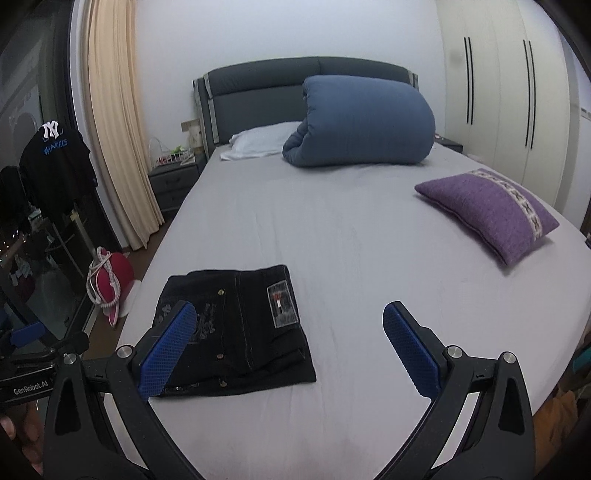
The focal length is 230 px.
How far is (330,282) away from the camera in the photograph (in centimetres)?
49.5

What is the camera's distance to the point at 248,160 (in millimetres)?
1432

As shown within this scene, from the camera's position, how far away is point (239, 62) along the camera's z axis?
1733 millimetres

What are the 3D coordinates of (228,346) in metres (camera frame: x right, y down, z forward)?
(-0.110, 0.183, 0.360)

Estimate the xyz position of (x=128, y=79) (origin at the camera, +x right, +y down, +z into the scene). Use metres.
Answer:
(-1.673, -1.657, 1.436)

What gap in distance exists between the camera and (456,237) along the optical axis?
56.3 cm

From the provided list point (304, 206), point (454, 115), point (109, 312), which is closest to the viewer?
point (304, 206)

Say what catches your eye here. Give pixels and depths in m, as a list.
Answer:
- purple cushion [487,214]: 0.482 m

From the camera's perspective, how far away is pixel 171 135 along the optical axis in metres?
2.205

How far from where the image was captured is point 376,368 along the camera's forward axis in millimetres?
320

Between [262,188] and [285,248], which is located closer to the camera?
[285,248]

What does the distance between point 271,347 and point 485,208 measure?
68.4 centimetres

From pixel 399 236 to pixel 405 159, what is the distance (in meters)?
0.685

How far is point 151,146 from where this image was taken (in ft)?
7.253

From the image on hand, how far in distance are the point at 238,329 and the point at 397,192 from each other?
76.2 centimetres

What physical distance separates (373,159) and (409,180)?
22.8 cm

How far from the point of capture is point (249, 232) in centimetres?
70.0

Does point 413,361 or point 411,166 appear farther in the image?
point 411,166
